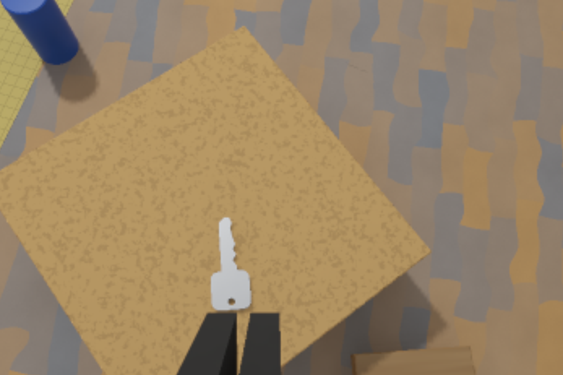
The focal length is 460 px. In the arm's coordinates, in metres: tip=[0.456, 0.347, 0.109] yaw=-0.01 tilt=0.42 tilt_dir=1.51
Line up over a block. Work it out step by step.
Block: at (412, 372)
Where the gripper would land: (253, 355)
Gap right in the image ~ 0.097 m
Gap up in the image ~ -0.010 m
Image right, in the arm's axes = (cos(yaw), sin(yaw)) = (cos(-0.01), sin(-0.01)) = (1.000, -0.010)
Image up, in the arm's axes = (-sin(yaw), cos(yaw)) = (0.010, 1.000)
Move = gap right * image right + gap up * image up = 0.097 * (1.000, -0.010) + (-0.010) * (0.010, 1.000) = (0.097, -0.011) m
New position = tip + move = (0.456, 0.347) + (0.097, -0.011) = (0.553, 0.336) m
Distance to move = sqrt(0.097**2 + (-0.011)**2) = 0.098 m
Lined up before moving (within 0.02 m)? 0.098 >= 0.02, so no
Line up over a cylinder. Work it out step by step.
Cylinder: at (39, 18)
Where the gripper would land: (253, 355)
Gap right in the image ~ -0.142 m
Gap up in the image ~ 0.213 m
Image right, in the arm's axes = (cos(yaw), sin(yaw)) = (cos(-0.01), sin(-0.01)) = (1.000, -0.010)
Image up, in the arm's axes = (-sin(yaw), cos(yaw)) = (0.010, 1.000)
Move = gap right * image right + gap up * image up = -0.142 * (1.000, -0.010) + 0.213 * (0.010, 1.000) = (-0.140, 0.214) m
New position = tip + move = (0.456, 0.347) + (-0.140, 0.214) = (0.316, 0.561) m
Distance to move = sqrt((-0.140)**2 + 0.214**2) = 0.256 m
Lined up before moving (within 0.02 m)? 0.256 >= 0.02, so no
